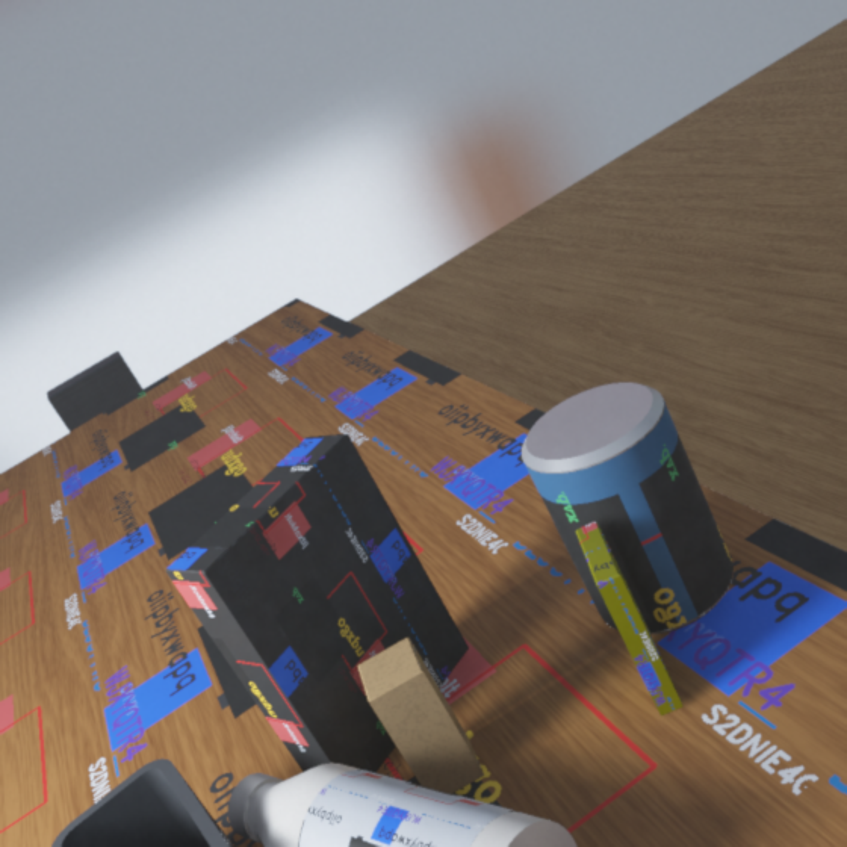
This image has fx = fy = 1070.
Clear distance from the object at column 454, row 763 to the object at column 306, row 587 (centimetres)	2.3 cm
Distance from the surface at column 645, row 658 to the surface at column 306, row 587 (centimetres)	16.3 cm
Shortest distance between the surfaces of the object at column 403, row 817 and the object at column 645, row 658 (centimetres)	8.8 cm
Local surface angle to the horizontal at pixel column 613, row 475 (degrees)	90°
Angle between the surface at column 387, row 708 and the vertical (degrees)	0°
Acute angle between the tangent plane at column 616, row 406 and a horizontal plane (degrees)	0°
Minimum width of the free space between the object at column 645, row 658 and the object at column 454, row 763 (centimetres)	8.7 cm
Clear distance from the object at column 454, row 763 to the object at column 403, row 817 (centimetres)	1.5 cm
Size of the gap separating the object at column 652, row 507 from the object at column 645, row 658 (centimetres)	0.4 cm
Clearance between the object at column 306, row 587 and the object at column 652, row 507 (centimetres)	7.8 cm
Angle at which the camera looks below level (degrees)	22°
